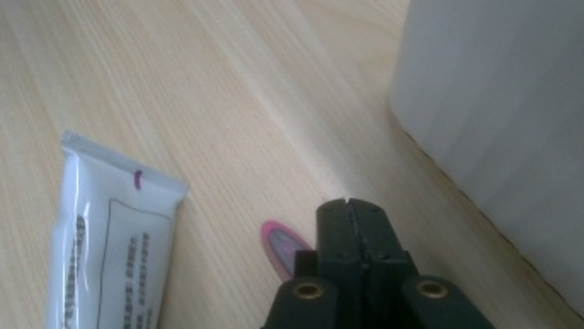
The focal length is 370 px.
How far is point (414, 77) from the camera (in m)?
0.133
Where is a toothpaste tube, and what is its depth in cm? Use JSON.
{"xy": [121, 198], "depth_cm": 11.5}
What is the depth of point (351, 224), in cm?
9.1
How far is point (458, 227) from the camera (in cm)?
14.3
